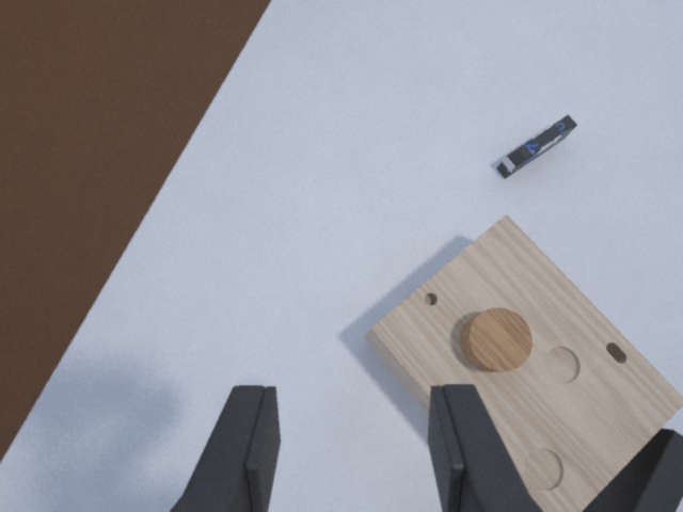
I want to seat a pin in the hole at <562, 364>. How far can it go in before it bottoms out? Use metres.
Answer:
0.003 meters
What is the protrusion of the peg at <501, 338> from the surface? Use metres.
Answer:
0.019 meters
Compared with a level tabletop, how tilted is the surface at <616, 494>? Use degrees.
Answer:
90°
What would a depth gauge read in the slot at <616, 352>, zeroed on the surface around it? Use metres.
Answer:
0.012 meters
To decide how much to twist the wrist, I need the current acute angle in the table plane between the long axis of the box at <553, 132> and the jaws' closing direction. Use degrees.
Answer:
34°
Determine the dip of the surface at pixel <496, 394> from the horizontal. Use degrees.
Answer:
0°
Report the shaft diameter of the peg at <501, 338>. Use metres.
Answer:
0.032 meters
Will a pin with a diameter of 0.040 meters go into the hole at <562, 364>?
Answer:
nope
